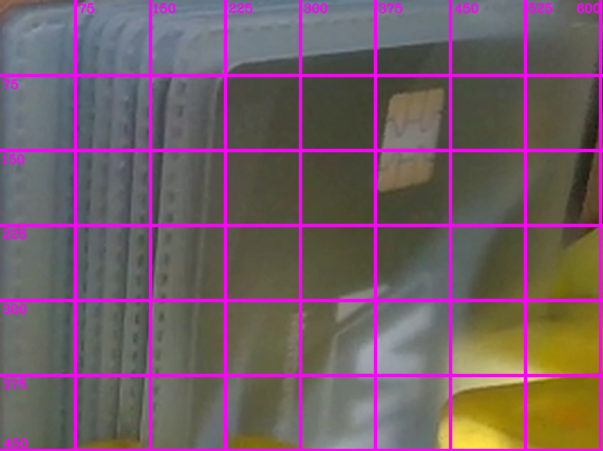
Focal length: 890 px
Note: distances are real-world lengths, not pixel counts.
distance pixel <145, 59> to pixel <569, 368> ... 69 millimeters.
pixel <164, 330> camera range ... 85 millimeters.
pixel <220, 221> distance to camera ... 83 millimeters.
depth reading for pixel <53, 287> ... 83 millimeters.
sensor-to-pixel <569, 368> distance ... 116 millimeters.
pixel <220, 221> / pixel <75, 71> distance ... 19 millimeters.
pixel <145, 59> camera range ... 74 millimeters.
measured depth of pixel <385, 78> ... 92 millimeters.
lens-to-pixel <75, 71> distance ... 77 millimeters.
